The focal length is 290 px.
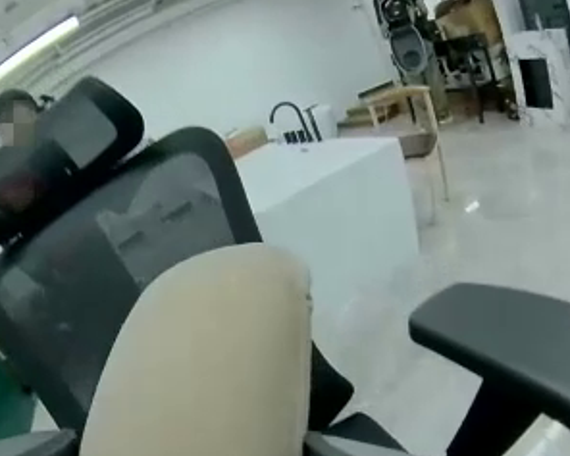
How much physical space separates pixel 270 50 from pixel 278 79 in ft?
1.53

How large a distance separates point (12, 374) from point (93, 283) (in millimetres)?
1840

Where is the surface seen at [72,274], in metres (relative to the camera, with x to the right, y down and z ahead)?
(-0.350, 0.065, 0.393)

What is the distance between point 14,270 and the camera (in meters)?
0.35

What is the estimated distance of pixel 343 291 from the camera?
4.470ft

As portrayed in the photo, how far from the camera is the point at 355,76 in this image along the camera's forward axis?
5260 millimetres

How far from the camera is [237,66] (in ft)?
14.14

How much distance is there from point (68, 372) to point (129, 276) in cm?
20.5

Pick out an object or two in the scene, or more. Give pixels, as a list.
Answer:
- case (191, 445)

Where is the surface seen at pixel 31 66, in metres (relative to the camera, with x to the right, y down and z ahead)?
(-3.015, -2.352, 2.741)

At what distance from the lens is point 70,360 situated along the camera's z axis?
35.9 cm

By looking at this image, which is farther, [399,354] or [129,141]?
[399,354]

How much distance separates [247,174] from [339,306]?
100.0 centimetres

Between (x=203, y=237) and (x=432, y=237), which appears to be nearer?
(x=203, y=237)

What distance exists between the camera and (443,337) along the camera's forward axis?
0.707 feet

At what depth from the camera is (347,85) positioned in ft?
17.16

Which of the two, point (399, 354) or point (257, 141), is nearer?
point (399, 354)

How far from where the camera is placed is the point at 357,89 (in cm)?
534.2
